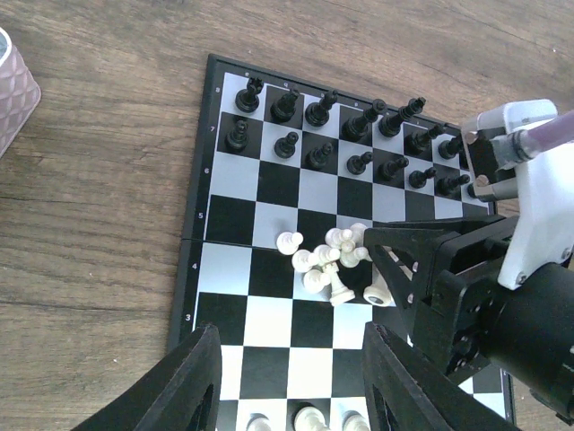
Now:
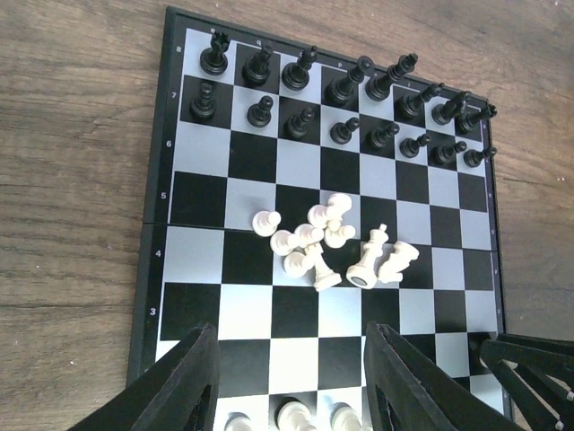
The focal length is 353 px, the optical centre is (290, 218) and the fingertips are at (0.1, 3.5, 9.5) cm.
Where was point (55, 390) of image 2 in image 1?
[99, 384]
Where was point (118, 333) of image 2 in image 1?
[155, 336]
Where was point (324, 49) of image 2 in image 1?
[342, 91]
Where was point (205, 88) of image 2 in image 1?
[241, 124]
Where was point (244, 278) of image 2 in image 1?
[268, 291]
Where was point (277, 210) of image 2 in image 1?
[299, 232]
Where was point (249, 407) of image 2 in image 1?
[269, 409]
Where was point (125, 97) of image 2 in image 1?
[169, 129]
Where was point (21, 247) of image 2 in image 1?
[78, 256]
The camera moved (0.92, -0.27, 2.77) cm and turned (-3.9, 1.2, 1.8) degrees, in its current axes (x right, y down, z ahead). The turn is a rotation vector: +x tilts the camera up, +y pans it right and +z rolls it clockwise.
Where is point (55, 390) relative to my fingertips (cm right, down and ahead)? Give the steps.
Match in image 1: (99, 384)
Lens distortion: small
Corrected for the turn = (99, 384) rotated by (3.9, -1.2, -1.8) degrees = (100, 363)
Disparity in x = 100 - 55 = 45 px
Pixels from centre = 100 - 290 = -190 px
Depth = (focal length * move right - pixels from centre * move ahead) / disparity = (353 * 0.92 - (-190) * 2.77) / 45 = (324.76 - (-526.3)) / 45 = 851.06 / 45 = 18.9 cm
Right of the camera ~ -12.8 cm
Down from the camera ~ 9.3 cm
Offset = (right, down, depth) - fingertips = (-12.8, 9.3, 18.9) - (0.1, 3.5, 9.5) = (-12.9, 5.8, 9.4) cm
Would the fingertips close on that exact spot? no
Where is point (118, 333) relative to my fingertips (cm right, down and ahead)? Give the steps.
Match in image 1: (155, 336)
Lens distortion: small
Corrected for the turn = (155, 336) rotated by (3.9, -1.2, -1.8) degrees = (153, 315)
Disparity in x = 153 - 118 = 35 px
Pixels from centre = 153 - 290 = -137 px
Depth = (focal length * move right - pixels from centre * move ahead) / disparity = (353 * 0.92 - (-137) * 2.77) / 35 = (324.76 - (-379.49)) / 35 = 704.25 / 35 = 20.1 cm
Right of the camera = (x - centre x) * depth / focal length = (118 - 290) * 20.1 / 353 = -9.8 cm
Down from the camera = (y - centre y) * depth / focal length = (333 - 218) * 20.1 / 353 = 6.5 cm
Offset = (right, down, depth) - fingertips = (-9.8, 6.5, 20.1) - (0.1, 3.5, 9.5) = (-9.9, 3.0, 10.6) cm
Would the fingertips close on that exact spot? no
